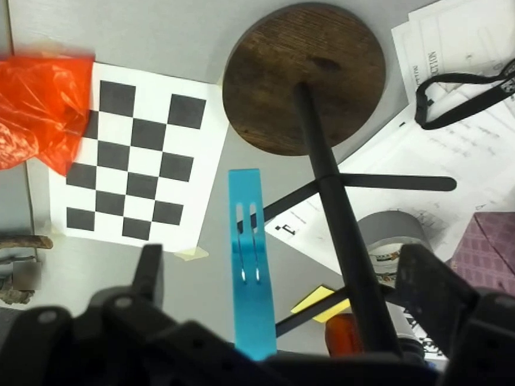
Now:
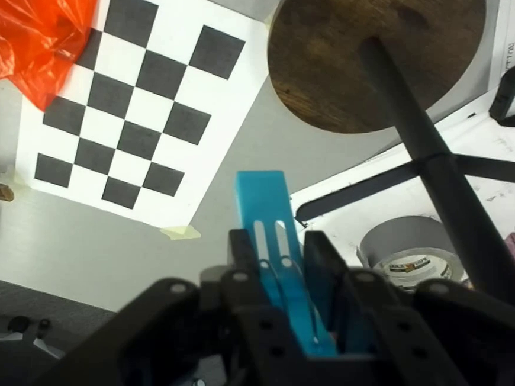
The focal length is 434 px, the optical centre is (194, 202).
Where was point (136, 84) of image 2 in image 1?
[131, 144]
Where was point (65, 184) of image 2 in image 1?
[91, 228]
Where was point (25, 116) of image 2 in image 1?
[52, 181]
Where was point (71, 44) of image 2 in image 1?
[77, 124]
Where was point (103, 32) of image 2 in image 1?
[99, 111]
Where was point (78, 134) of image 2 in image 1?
[94, 188]
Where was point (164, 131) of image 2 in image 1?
[160, 175]
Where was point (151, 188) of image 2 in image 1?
[160, 221]
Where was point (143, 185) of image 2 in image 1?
[153, 220]
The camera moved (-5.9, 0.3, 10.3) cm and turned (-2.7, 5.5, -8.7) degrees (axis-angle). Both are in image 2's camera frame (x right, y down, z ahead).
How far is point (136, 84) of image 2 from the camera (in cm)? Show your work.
Same point in image 1: (131, 144)
Lens distortion: small
Without the rotation = (131, 144) rotated by (2.7, -5.5, 8.7) degrees = (99, 110)
Disparity in x = 99 - 136 = -37 px
Pixels from centre = 99 - 194 = -95 px
Depth = (focal length * move right - pixels from centre * move ahead) / disparity = (434 * (-5.9) - (-95) * 10.3) / (-37) = (-2560.6 - (-978.5)) / (-37) = -1582.1 / (-37) = 42.8 cm
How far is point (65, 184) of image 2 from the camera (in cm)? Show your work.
Same point in image 1: (91, 228)
Lens distortion: small
Without the rotation = (91, 228) rotated by (2.7, -5.5, 8.7) degrees = (45, 189)
Disparity in x = 45 - 65 = -20 px
Pixels from centre = 45 - 194 = -149 px
Depth = (focal length * move right - pixels from centre * move ahead) / disparity = (434 * (-5.9) - (-149) * 10.3) / (-20) = (-2560.6 - (-1534.7)) / (-20) = -1025.9 / (-20) = 51.3 cm
